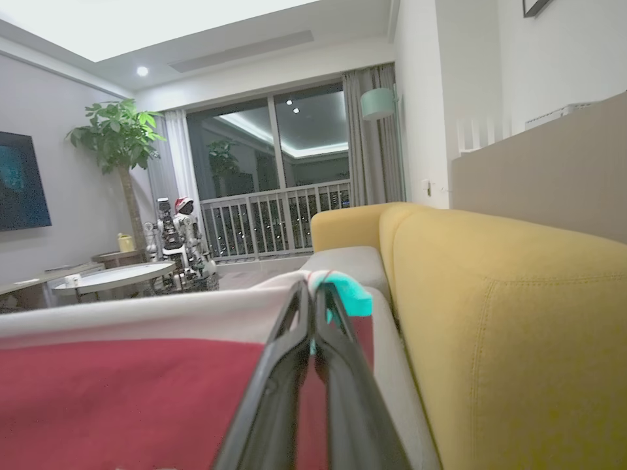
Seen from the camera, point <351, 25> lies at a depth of three hundred fifteen centimetres.
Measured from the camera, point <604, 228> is sixty centimetres away.
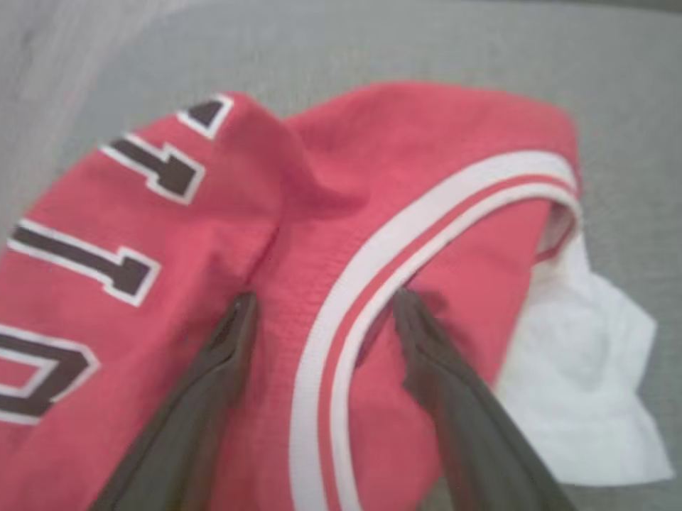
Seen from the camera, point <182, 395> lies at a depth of seven centimetres.
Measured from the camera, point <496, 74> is fifteen centimetres away.
